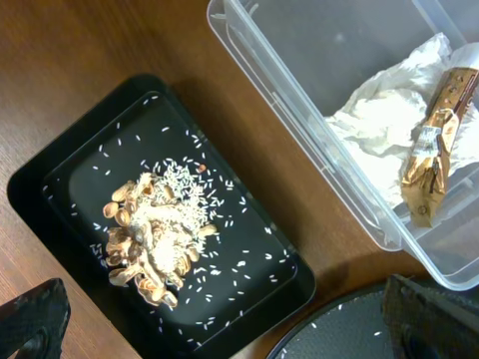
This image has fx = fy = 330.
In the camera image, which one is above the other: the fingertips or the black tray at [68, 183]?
the black tray at [68, 183]
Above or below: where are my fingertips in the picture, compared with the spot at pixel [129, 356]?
above
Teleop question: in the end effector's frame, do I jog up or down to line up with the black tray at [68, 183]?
down
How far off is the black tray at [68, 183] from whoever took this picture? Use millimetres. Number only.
338
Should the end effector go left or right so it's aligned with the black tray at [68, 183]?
left
